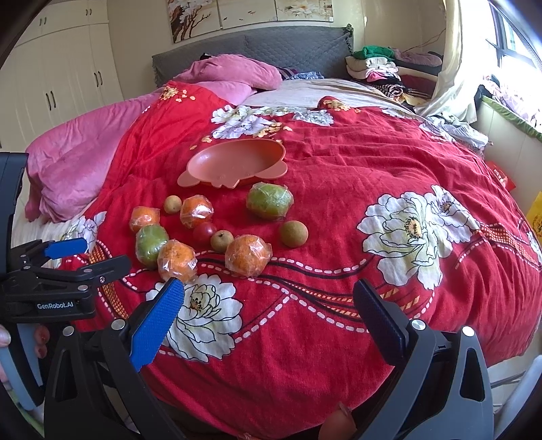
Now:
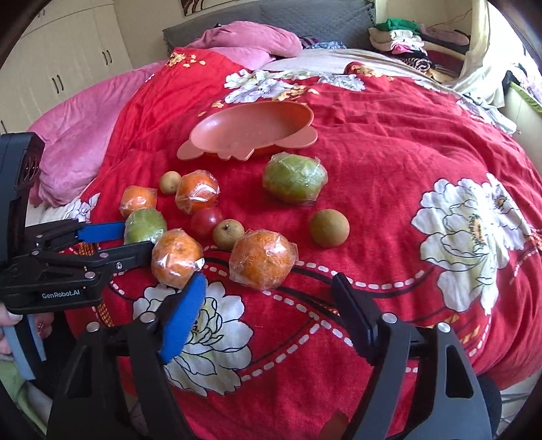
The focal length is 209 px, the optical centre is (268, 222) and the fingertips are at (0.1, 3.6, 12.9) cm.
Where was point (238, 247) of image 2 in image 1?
[231, 247]
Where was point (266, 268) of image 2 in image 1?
[250, 259]
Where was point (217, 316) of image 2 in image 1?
[216, 296]
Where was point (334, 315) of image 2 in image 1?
[299, 290]
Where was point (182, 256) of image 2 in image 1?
[179, 259]
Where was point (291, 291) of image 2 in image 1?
[268, 276]
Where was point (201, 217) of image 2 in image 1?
[201, 229]
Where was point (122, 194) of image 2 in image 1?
[130, 213]
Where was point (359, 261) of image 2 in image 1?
[316, 255]
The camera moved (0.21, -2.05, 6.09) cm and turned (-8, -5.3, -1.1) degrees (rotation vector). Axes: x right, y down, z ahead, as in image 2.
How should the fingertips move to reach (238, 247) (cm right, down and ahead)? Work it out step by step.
In image 1: (231, 247)
Lens distortion: small
Corrected for the turn = (231, 247) rotated by (8, 5.3, 1.1) degrees = (251, 217)
Disparity in y = 217 − 247 = -30 px
Pixels from centre = 217 − 222 = -5 px
Depth = (focal length × move down − pixels from centre × move ahead) ÷ disparity = (209 × (-2.05) − (-5) × 6.09) ÷ (-30) = (-428.45 − (-30.45)) ÷ (-30) = -398 ÷ (-30) = 13.3 cm
Right of the camera = (x − centre x) × depth ÷ focal length = (238 − 268) × 13.3 ÷ 209 = -1.9 cm
Down from the camera = (y − centre y) × depth ÷ focal length = (247 − 222) × 13.3 ÷ 209 = 1.6 cm
Offset = (right, down, depth) − fingertips = (-1.9, 1.6, 13.3) − (0.1, 3.6, 12.9) = (-2.0, -2.0, 0.4) cm
If I closed now, would that point be between the fingertips? no
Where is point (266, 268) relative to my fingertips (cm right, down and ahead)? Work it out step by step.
In image 1: (250, 259)
Lens distortion: small
Corrected for the turn = (250, 259) rotated by (8, 5.3, 1.1) degrees = (269, 229)
Disparity in y = 229 − 268 = -39 px
Pixels from centre = 229 − 222 = 7 px
Depth = (focal length × move down − pixels from centre × move ahead) ÷ disparity = (209 × (-2.05) − 7 × 6.09) ÷ (-39) = (-428.45 − 42.63) ÷ (-39) = -471.08 ÷ (-39) = 12.1 cm
Right of the camera = (x − centre x) × depth ÷ focal length = (266 − 268) × 12.1 ÷ 209 = -0.1 cm
Down from the camera = (y − centre y) × depth ÷ focal length = (268 − 222) × 12.1 ÷ 209 = 2.7 cm
Offset = (right, down, depth) − fingertips = (-0.1, 2.7, 12.1) − (0.1, 3.6, 12.9) = (-0.2, -0.9, -0.8) cm
If I closed now, would that point be between the fingertips? maybe
